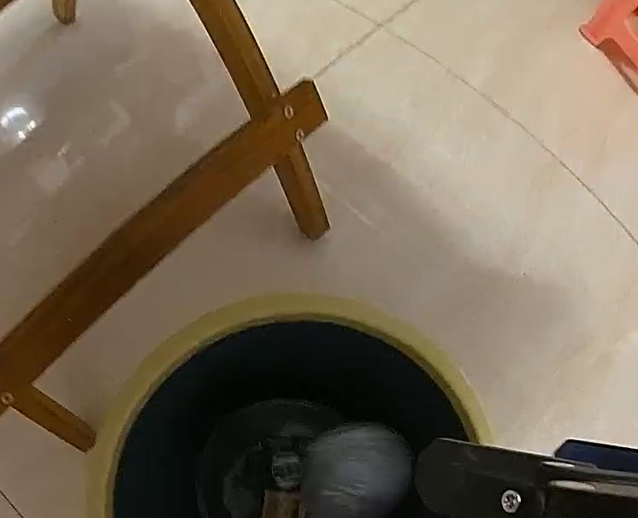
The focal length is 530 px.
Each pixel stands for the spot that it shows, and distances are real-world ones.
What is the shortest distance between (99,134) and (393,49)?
386mm

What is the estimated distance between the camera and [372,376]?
339 millimetres

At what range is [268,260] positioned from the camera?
530 millimetres

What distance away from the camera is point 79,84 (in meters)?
0.603

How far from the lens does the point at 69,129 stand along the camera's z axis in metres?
0.579

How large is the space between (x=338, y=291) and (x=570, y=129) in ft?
1.364

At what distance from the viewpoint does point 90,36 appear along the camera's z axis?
633mm

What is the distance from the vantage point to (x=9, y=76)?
60.2 cm

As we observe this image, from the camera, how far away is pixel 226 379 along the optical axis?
13.99 inches

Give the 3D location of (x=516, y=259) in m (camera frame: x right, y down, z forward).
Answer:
(0.221, -0.011, 0.564)

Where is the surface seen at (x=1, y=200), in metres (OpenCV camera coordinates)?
(-0.362, -0.087, 0.540)

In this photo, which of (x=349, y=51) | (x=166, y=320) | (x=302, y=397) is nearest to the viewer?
(x=302, y=397)

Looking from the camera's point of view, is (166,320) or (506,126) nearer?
(166,320)

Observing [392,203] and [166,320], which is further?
[392,203]

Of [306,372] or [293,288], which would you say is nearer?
[306,372]

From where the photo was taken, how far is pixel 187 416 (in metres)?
0.353

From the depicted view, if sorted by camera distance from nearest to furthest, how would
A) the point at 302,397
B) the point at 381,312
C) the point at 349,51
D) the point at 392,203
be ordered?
the point at 381,312 → the point at 302,397 → the point at 392,203 → the point at 349,51

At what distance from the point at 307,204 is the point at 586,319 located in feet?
1.106

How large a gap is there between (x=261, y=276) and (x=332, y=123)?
0.676 feet

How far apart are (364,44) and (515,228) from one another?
0.964ft

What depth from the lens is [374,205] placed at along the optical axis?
22.25 inches

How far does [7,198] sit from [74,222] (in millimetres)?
99

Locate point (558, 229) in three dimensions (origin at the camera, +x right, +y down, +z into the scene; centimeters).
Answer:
(28.8, -5.1, 58.7)
